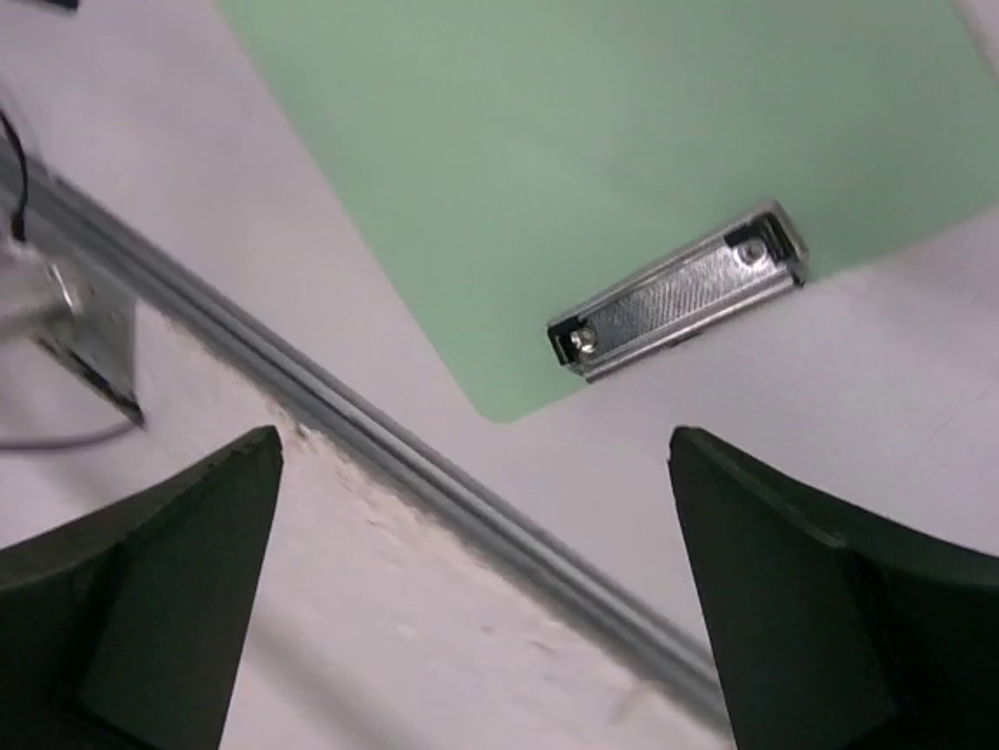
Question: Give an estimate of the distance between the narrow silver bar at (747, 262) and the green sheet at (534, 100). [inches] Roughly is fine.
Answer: 4 inches

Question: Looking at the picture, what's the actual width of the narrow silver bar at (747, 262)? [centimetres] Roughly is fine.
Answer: 3 centimetres

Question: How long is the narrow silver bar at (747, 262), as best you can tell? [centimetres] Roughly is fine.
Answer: 10 centimetres

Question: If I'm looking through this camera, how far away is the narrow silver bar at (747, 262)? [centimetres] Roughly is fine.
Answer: 23 centimetres

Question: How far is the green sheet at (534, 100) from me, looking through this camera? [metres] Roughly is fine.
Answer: 0.25 metres

